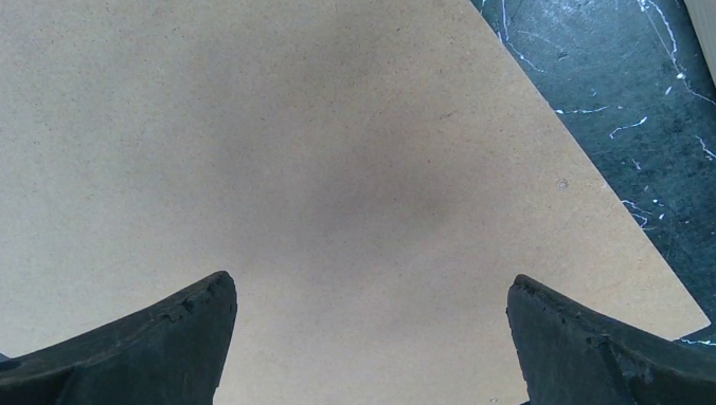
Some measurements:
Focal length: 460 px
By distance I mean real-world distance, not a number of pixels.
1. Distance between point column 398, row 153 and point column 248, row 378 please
6.5 inches
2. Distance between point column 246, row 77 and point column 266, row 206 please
2.1 inches
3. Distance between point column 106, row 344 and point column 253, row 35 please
4.2 inches
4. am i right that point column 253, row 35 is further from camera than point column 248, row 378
no
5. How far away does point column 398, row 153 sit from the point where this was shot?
6.9 inches
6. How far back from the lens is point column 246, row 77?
6.4 inches
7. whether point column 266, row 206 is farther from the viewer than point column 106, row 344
yes
